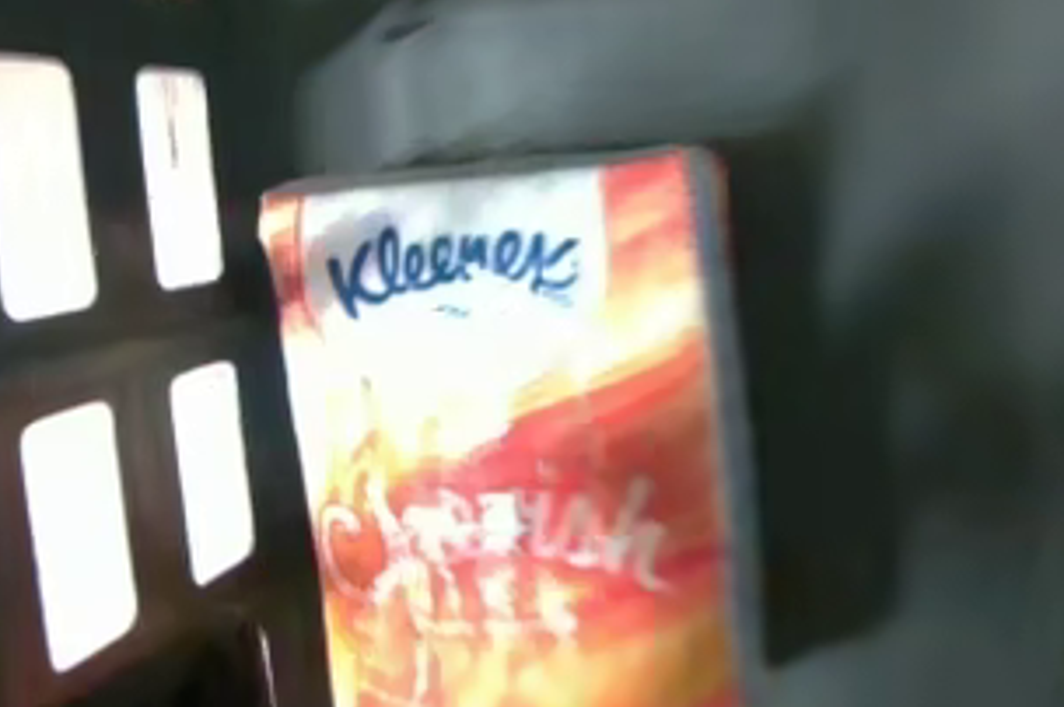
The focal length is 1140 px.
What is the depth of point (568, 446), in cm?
12.5
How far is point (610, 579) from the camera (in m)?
0.13
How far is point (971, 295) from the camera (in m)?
0.15
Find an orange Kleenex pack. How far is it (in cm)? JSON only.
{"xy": [516, 463], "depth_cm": 12.6}
